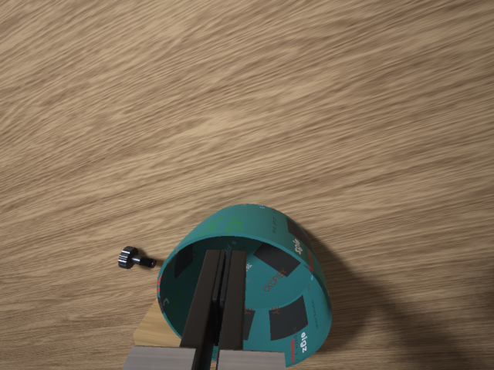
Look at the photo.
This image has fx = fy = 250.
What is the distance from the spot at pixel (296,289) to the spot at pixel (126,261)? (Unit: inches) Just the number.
7
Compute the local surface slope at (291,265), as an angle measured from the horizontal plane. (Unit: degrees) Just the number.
0
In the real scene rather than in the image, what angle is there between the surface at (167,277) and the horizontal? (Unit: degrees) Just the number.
87
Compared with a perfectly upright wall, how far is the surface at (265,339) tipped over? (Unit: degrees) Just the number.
6
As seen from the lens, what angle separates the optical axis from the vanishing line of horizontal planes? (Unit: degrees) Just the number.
67
